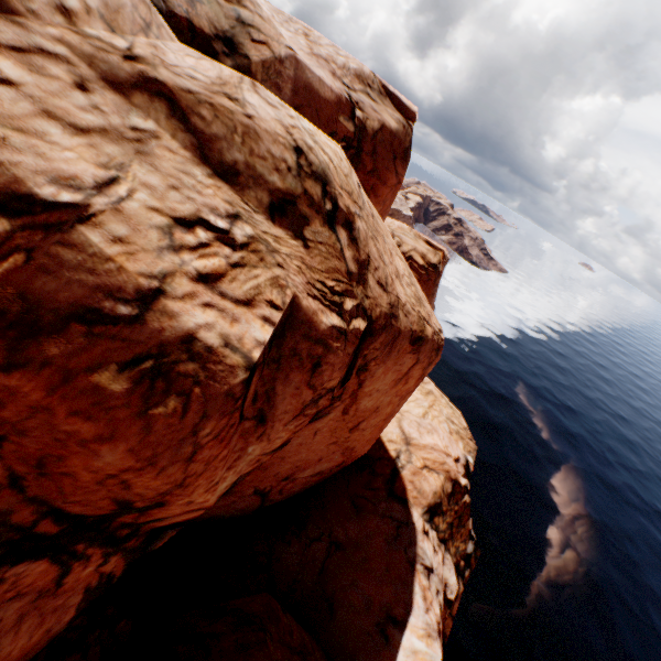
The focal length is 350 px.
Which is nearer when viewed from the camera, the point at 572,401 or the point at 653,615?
the point at 653,615

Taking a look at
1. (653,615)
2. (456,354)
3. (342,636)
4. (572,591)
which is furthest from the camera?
(456,354)

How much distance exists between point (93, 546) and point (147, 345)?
3899 millimetres

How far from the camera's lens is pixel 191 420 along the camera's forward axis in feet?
15.5

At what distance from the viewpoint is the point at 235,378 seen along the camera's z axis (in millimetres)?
4992

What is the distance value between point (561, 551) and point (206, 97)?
51.7 metres

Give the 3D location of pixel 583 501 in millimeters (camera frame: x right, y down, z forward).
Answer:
(34309, 23175, 47748)

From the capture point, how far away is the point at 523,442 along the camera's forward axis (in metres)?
52.3

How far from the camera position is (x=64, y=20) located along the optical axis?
5.18 m

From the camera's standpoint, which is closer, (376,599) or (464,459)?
(376,599)

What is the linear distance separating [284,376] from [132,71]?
220 inches

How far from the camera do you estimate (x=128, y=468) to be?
4436mm

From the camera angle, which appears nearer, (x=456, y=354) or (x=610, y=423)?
(x=456, y=354)

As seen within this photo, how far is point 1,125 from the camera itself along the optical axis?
397 centimetres

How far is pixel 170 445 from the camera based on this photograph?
469 cm

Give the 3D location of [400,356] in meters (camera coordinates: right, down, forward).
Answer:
(2.35, 0.85, 11.77)

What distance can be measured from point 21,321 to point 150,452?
205 centimetres

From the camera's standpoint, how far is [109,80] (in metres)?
5.36

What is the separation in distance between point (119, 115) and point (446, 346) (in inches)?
2560

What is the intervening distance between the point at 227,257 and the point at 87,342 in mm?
2291

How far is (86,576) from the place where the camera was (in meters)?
6.05

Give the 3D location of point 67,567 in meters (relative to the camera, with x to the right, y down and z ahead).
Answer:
(-4.09, 3.69, 5.58)

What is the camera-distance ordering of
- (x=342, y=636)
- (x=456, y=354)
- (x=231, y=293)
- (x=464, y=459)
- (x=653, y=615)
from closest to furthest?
(x=231, y=293) < (x=342, y=636) < (x=464, y=459) < (x=653, y=615) < (x=456, y=354)
